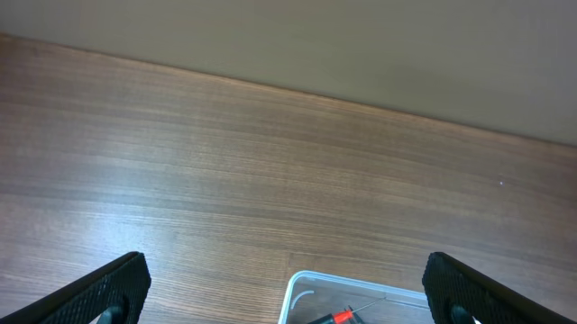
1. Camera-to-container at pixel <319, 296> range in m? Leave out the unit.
0.406
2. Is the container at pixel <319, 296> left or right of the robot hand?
right
